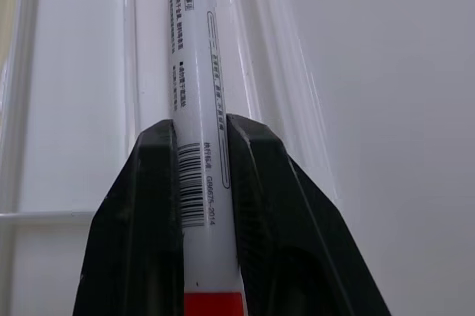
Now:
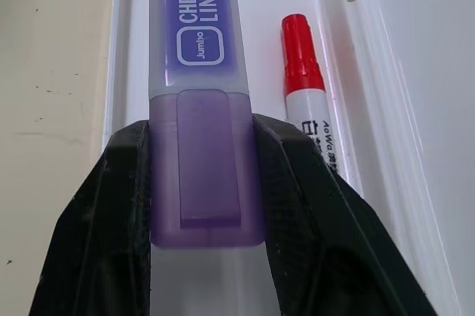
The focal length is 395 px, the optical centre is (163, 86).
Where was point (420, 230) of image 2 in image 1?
[308, 128]
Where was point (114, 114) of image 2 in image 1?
[23, 32]
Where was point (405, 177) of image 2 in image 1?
[295, 84]
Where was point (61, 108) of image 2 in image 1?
out of view
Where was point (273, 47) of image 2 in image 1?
out of view
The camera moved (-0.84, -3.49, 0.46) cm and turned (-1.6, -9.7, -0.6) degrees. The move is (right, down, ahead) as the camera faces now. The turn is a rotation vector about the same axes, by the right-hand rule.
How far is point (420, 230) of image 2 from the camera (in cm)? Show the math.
Same point in image 1: (308, 128)
Lens distortion: small
Without the rotation = (308, 128) rotated by (1.6, 9.7, 0.6) degrees = (389, 122)
Parallax in y = 122 - 230 = -108 px
Pixels from centre = 122 - 86 = 36 px
Depth = (focal length * move down - pixels from centre * move ahead) / parallax = (395 * (-3.49) - 36 * 0.46) / (-108) = (-1378.55 - 16.56) / (-108) = -1395.11 / (-108) = 12.9 cm
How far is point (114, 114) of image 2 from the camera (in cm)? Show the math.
Same point in image 1: (23, 32)
Lens distortion: small
Without the rotation = (23, 32) rotated by (1.6, 9.7, 0.6) degrees = (95, 22)
Parallax in y = 22 - 114 = -92 px
Pixels from centre = 22 - 86 = -64 px
Depth = (focal length * move down - pixels from centre * move ahead) / parallax = (395 * (-3.49) - (-64) * 0.46) / (-92) = (-1378.55 - (-29.44)) / (-92) = -1349.11 / (-92) = 14.7 cm
